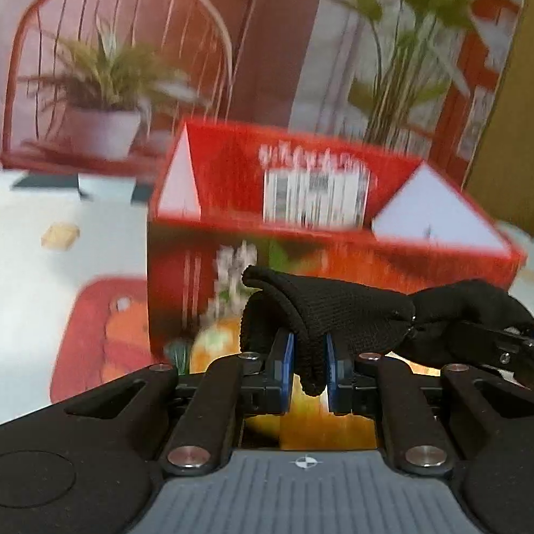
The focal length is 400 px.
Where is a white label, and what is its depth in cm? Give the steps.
Location: (297, 197)
Opposite edges: (264, 198), (366, 198)
Size in the image = 366 - 264 = 102 px
Real size: about 12.8 cm
Distance from the camera = focal length * real size / size in the image = 400 * 12.8 / 102 = 50.2 cm
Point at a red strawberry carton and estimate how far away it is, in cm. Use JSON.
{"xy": [240, 195], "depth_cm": 47.3}
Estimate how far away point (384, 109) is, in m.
0.694
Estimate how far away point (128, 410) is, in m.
0.071
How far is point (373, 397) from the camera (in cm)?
9.6
